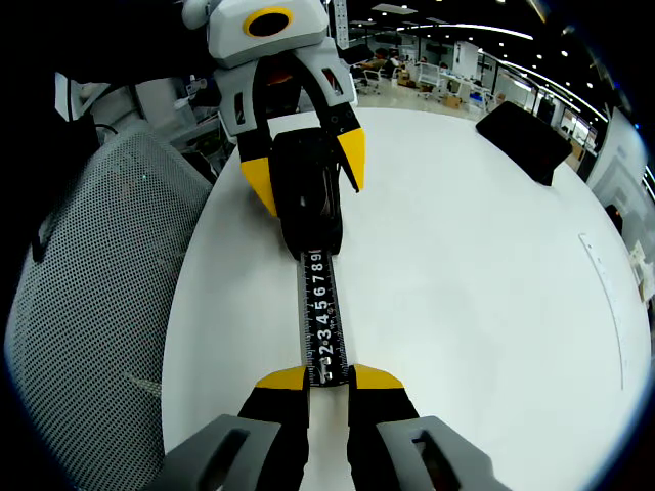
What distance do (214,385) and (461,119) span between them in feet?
2.25

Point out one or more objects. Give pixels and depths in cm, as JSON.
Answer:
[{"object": "black numbered blade", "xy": [320, 297], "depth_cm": 14.3}]

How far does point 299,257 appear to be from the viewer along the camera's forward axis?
0.554ft

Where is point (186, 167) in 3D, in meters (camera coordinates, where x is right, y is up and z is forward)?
(-0.209, 0.135, 0.246)

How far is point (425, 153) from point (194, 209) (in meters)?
0.34

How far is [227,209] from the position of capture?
0.22 metres

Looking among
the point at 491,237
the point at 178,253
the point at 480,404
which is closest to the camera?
the point at 480,404

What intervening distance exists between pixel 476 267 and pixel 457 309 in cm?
4.8

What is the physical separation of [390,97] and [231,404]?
366.6 centimetres

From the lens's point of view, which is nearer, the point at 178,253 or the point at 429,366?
the point at 429,366

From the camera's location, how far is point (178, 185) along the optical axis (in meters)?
0.23

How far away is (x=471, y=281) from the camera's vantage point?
15.4cm

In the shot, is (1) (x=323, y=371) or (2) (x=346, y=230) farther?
(2) (x=346, y=230)

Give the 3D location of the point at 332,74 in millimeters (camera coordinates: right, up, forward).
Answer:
(2, 128, 109)

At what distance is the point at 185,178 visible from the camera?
0.797 ft

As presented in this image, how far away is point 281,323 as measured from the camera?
14.7cm

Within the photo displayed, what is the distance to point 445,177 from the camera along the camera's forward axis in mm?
236

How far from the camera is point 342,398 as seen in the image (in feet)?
0.38
